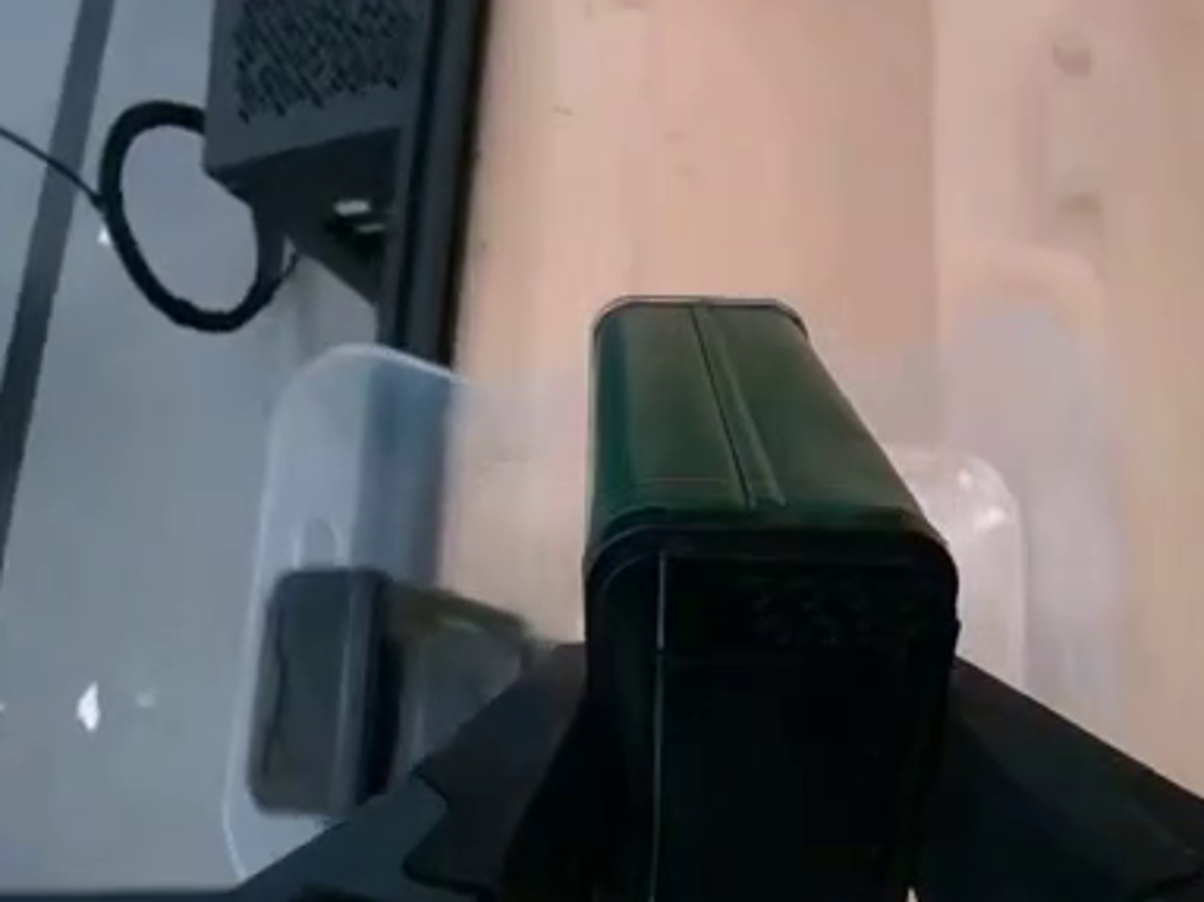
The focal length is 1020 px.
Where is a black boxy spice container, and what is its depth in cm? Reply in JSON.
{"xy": [765, 680], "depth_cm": 8.2}
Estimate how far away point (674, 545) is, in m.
0.079
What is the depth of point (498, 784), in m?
0.071
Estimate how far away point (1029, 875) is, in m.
0.073
